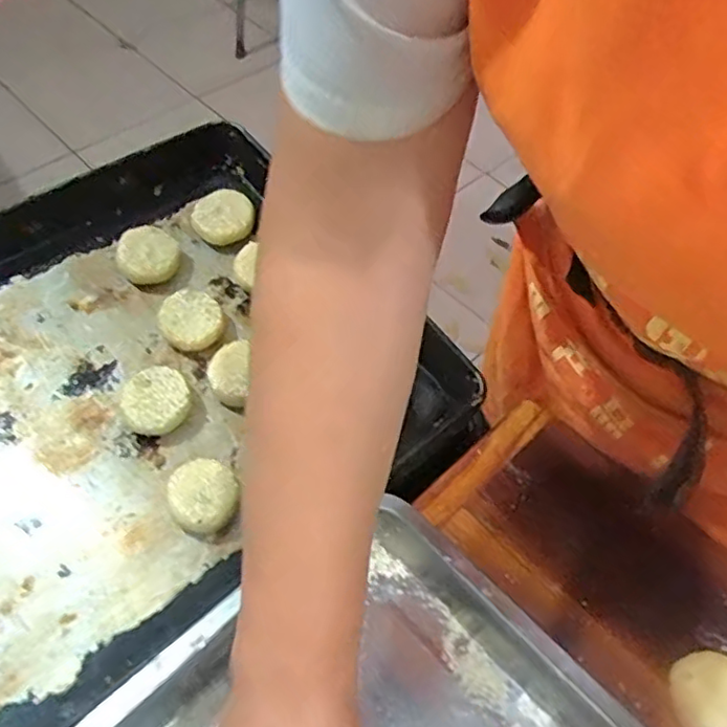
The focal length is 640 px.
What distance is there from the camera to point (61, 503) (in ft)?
1.652

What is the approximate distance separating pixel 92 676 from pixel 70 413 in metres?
0.209

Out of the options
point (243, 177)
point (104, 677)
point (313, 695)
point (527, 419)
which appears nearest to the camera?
point (313, 695)

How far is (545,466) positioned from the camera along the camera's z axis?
0.549 m

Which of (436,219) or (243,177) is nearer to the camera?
(436,219)

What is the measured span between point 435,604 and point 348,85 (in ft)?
1.127

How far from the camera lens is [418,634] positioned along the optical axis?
1.427 feet

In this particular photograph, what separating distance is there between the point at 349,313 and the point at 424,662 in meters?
0.260

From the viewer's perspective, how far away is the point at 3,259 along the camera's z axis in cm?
58.3

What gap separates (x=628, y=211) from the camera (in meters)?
0.184

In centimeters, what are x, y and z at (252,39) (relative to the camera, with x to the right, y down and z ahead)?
(-31.9, -93.7, 185.6)

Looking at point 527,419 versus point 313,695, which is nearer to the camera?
point 313,695

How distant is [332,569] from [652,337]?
0.578 feet

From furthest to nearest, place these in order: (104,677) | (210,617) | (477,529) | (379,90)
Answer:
(477,529) > (104,677) > (210,617) > (379,90)

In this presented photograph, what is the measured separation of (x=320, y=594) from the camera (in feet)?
0.986

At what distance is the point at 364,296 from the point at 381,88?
0.094 m

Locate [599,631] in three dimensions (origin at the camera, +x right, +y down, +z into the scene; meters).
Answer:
(0.173, 0.196, 0.470)

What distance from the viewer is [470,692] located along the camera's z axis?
0.411 metres

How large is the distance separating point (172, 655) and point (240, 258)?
14.25 inches

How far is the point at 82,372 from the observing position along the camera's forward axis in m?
0.563

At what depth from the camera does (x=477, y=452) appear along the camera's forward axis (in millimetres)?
544

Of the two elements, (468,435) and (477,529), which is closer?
(477,529)

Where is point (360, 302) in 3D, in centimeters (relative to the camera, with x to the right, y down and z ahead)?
(-0.1, -2.8, 29.7)
